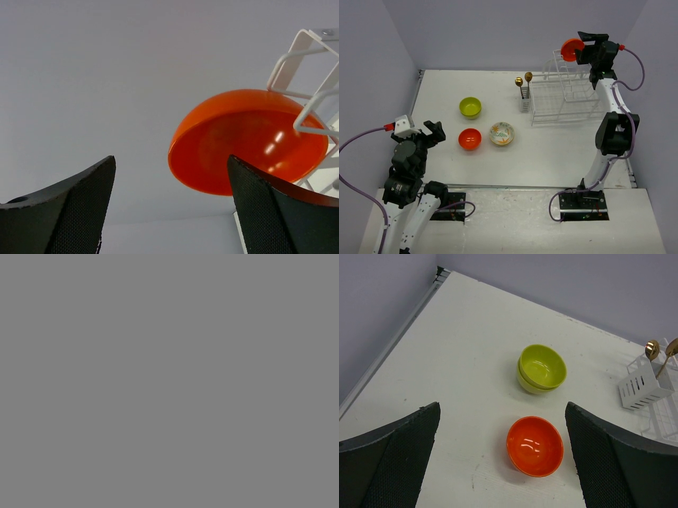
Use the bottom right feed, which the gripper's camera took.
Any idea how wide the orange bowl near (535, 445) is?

110 millimetres

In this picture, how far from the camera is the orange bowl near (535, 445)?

411 millimetres

